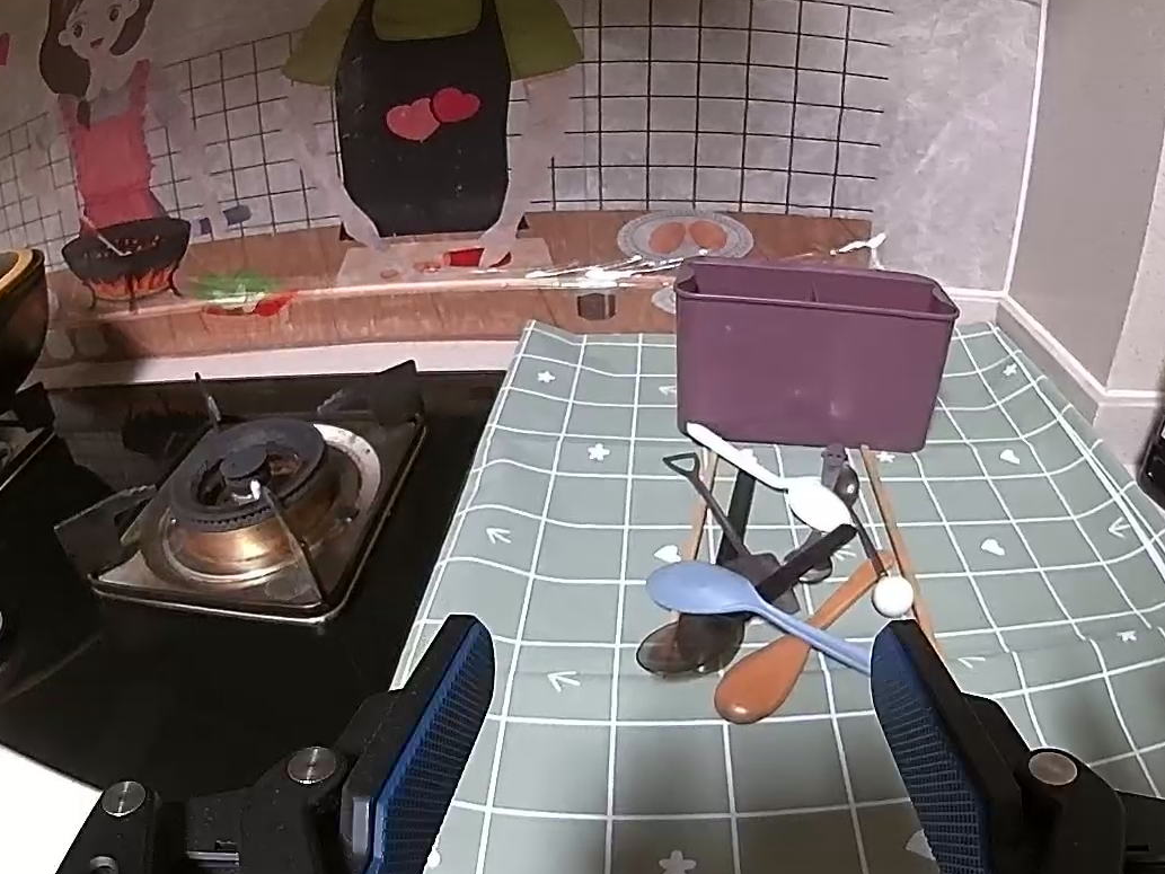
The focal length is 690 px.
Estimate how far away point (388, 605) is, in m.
0.337
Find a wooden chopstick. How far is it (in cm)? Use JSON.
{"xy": [880, 495], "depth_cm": 42.8}
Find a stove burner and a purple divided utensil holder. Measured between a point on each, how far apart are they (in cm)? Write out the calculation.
Stove burner: pixel (222, 490), depth ~ 36.8 cm
Purple divided utensil holder: pixel (786, 353), depth ~ 44.6 cm
Offset across the image ~ 36.8 cm
Depth offset = 44.6 - 36.8 = 7.8 cm
Straight-line distance = sqrt(offset across the image**2 + depth offset**2) = sqrt(36.8**2 + 7.8**2) = 37.6 cm
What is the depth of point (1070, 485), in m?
0.433
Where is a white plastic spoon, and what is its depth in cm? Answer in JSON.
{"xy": [811, 500], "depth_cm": 41.3}
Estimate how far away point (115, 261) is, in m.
0.558
